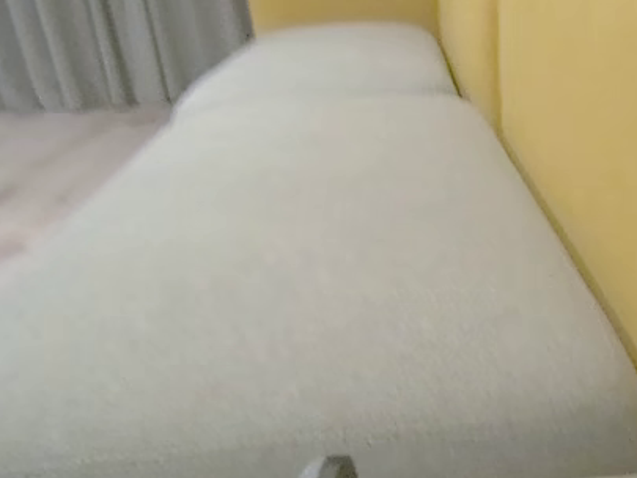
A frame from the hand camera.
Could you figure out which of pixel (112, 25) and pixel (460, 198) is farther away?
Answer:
Pixel (112, 25).
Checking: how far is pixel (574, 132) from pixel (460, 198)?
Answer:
140 mm.
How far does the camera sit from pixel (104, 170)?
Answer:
2641 mm.
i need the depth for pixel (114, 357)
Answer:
593 mm.
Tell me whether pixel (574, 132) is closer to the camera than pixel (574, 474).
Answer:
Nope.
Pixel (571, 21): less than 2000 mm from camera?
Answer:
Yep.
